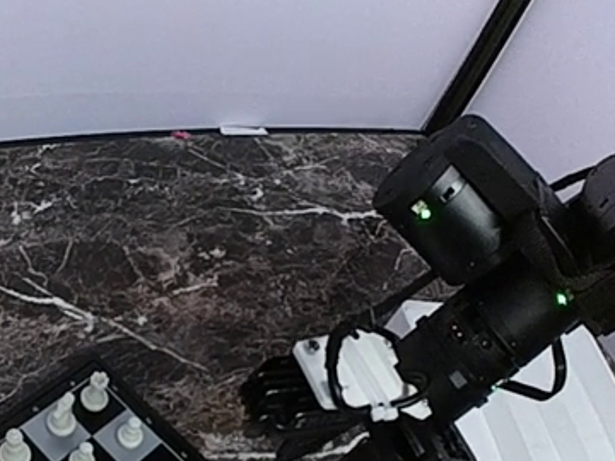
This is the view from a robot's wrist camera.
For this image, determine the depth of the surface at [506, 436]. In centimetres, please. 46.7 centimetres
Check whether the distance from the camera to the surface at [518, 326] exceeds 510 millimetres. No
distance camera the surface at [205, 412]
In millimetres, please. 390 millimetres
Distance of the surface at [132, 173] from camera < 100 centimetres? Yes
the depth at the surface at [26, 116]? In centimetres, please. 53.2 centimetres
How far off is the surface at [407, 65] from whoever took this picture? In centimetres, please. 80.3 centimetres
